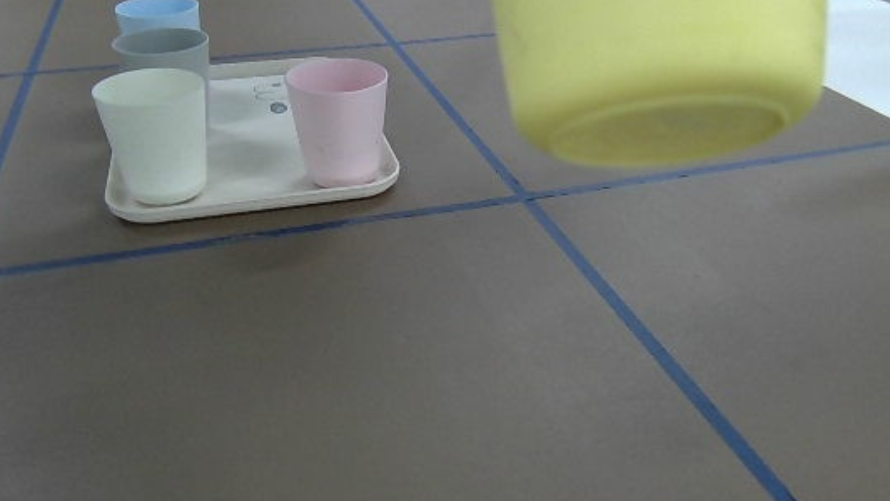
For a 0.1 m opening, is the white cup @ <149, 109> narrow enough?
Yes.
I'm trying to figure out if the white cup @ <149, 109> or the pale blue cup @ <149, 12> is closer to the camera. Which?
The white cup.
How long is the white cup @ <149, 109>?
0.102 m.
